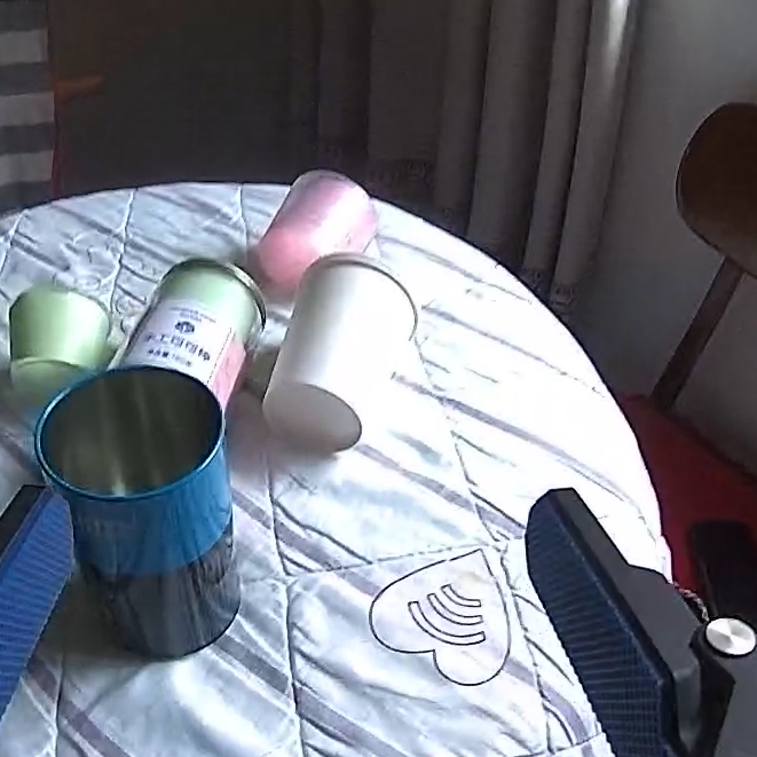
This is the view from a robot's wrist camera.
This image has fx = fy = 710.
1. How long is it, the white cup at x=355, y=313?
106 mm, roughly.
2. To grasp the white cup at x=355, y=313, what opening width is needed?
It's about 57 mm across.
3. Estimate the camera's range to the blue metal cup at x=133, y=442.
Depth: 264 mm.
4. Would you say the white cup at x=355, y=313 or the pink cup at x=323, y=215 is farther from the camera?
The pink cup, it's more distant.
